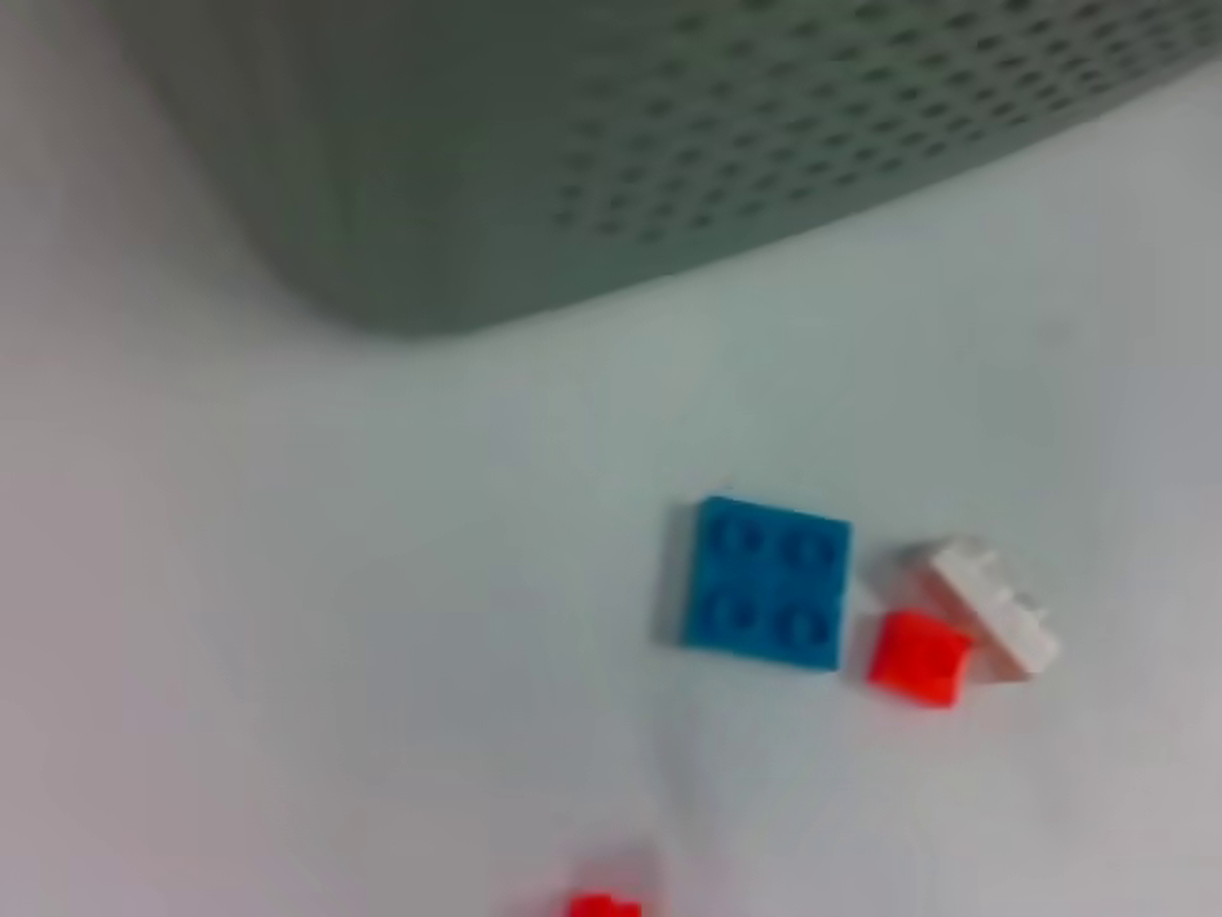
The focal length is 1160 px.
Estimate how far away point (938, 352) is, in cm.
26.2
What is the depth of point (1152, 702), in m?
0.25
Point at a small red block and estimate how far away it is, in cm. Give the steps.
Pixel: (923, 650)
Edge pixels: (879, 642), (964, 670)
Size in the image = sqrt((964 - 879)^2 + (670 - 642)^2) = 89 px
Actual size: about 1.7 cm
Distance = focal length * actual size / size in the image = 1160 * 1.7 / 89 = 22.2 cm
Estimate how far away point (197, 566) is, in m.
0.23
